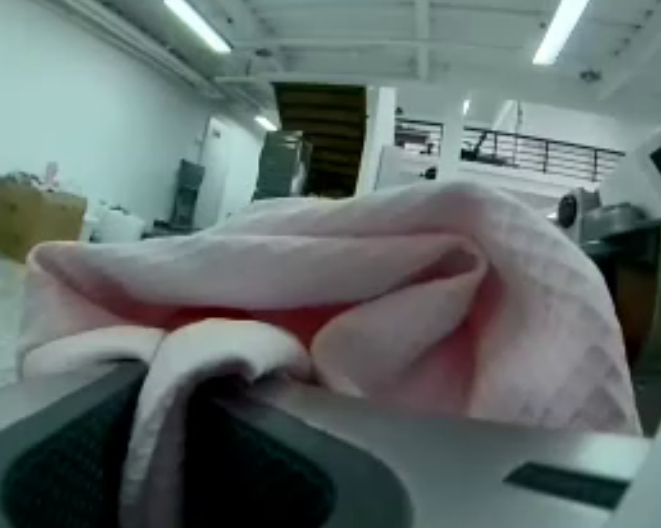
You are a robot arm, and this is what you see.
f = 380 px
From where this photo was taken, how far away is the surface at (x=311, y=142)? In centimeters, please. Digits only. 507.6
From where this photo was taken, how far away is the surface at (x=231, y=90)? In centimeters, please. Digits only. 486.6
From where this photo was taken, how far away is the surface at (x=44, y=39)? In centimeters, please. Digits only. 238.1
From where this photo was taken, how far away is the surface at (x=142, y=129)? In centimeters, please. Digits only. 405.1
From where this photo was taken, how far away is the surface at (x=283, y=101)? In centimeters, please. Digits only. 505.0
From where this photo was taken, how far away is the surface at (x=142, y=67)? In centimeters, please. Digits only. 375.8
